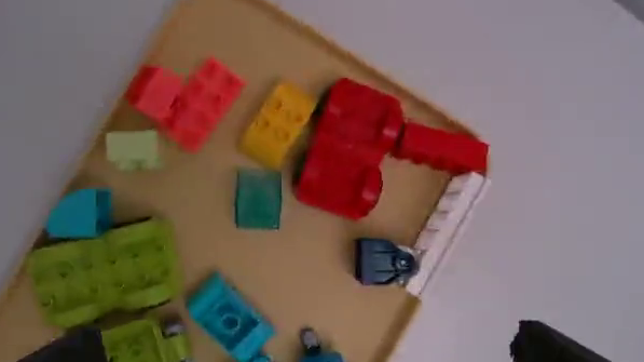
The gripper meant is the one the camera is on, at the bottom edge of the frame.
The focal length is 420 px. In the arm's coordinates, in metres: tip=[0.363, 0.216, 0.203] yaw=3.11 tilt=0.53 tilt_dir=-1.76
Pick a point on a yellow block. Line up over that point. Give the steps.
Yellow block: pixel (285, 112)
Where the gripper would land: (283, 258)
Gap right in the picture: about 0.000 m
Gap up in the picture: about 0.105 m
Picture right, in the arm's axes = (cos(yaw), sin(yaw)) = (cos(3.11), sin(3.11)) = (-1.000, 0.032)
Picture up, in the arm's axes = (-sin(yaw), cos(yaw)) = (-0.032, -1.000)
Move = gap right * picture right + gap up * picture up = 0.000 * (-1.000, 0.032) + 0.105 * (-0.032, -1.000) = (-0.003, -0.105) m
New position = tip + move = (0.363, 0.216) + (-0.003, -0.105) = (0.360, 0.111) m
Distance to move = sqrt((-0.003)^2 + (-0.105)^2) = 0.105 m
Lined up to begin with (within 0.02 m)? 0.105 >= 0.02, so no
